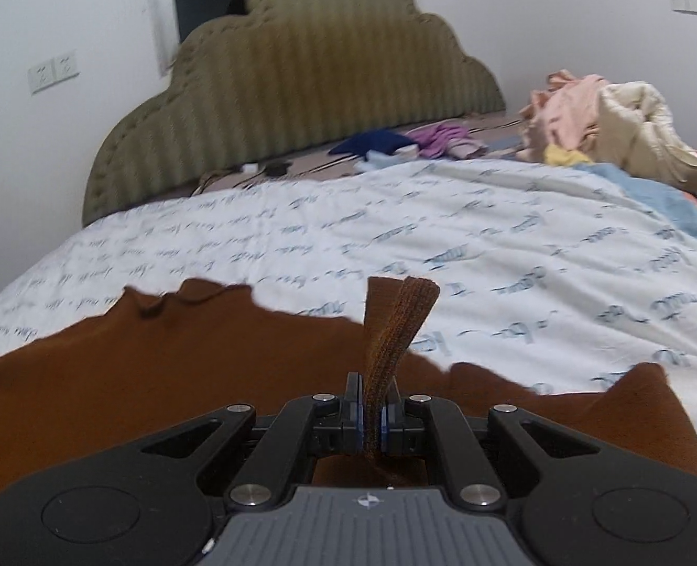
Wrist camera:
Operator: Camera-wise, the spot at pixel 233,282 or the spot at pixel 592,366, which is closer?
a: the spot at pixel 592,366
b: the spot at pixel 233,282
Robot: a
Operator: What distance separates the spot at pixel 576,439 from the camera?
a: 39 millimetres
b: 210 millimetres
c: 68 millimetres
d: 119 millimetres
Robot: c
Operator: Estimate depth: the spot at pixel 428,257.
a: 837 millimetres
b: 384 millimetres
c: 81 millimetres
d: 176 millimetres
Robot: b
